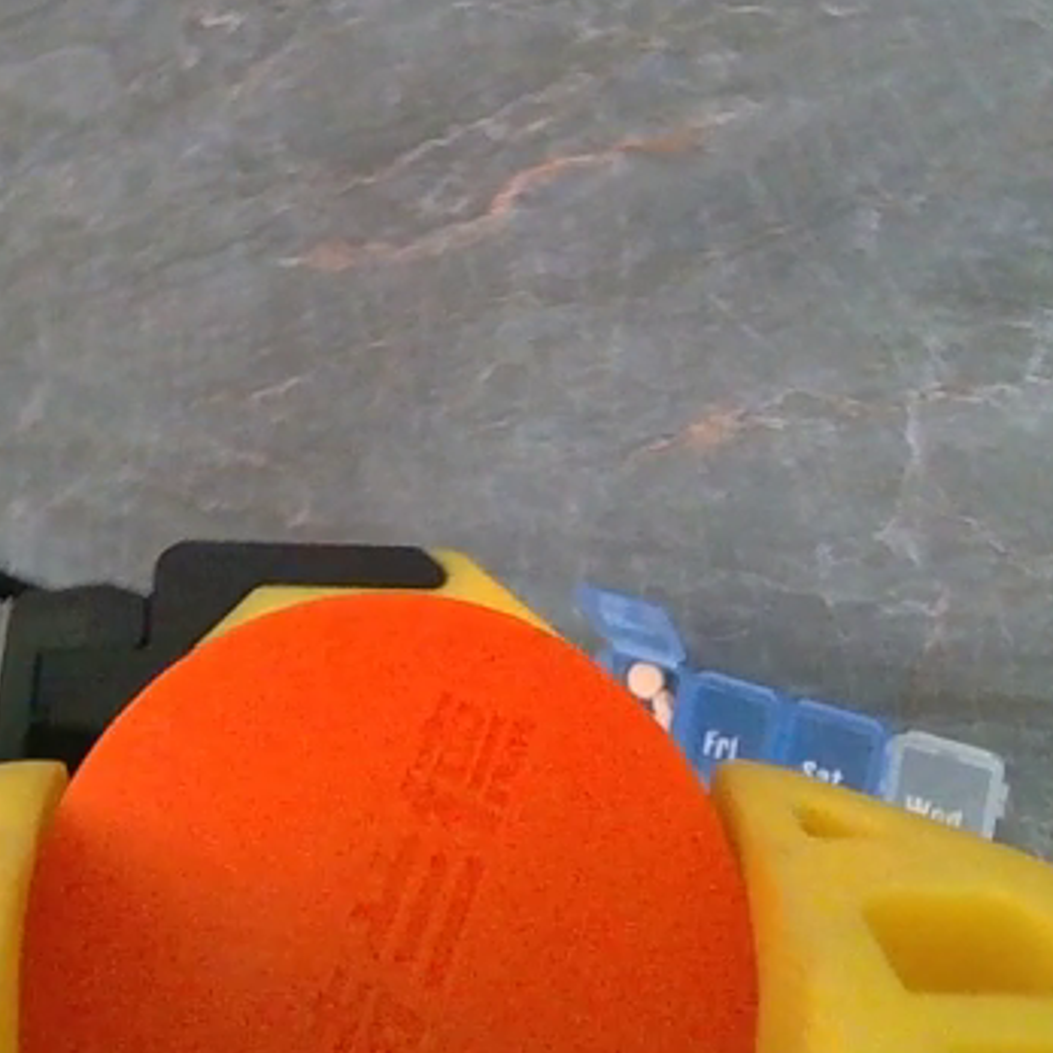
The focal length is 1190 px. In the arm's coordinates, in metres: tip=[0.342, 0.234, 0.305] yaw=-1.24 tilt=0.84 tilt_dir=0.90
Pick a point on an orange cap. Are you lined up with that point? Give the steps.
Orange cap: at (377, 866)
Spot straight below the gripper: (932, 704)
Offset right in the picture ≈ 0.008 m (as if seen from straight overhead; perspective puts the point's pixel left of the landing spot)
Offset up in the picture ≈ 0.001 m
Picture right, in the arm's axes = (cos(yaw), sin(yaw)) = (cos(-1.24), sin(-1.24)) = (0.325, -0.946)
Picture up, in the arm's axes = (-sin(yaw), cos(yaw)) = (0.946, 0.325)
Move = offset right · picture right + offset up · picture up = 0.008 · (0.325, -0.946) + 0.001 · (0.946, 0.325) = (0.004, -0.007) m
Target = tip + move = (0.342, 0.234) + (0.004, -0.007) = (0.346, 0.227) m
Distance to move = √(0.004² + (-0.007)²) = 0.008 m
Lined up (within 0.02 m)? 0.008 < 0.02, so yes
